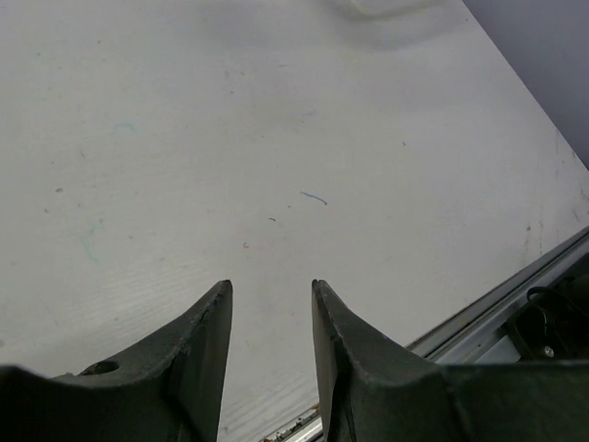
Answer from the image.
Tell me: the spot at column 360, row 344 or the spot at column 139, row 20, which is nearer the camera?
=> the spot at column 360, row 344
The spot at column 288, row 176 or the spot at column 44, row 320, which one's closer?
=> the spot at column 44, row 320
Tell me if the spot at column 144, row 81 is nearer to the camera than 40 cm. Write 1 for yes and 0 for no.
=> 1
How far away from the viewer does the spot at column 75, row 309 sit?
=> approx. 21.1 cm
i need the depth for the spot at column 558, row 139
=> approx. 52.4 cm
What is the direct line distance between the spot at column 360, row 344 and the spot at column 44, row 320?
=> approx. 19.2 cm
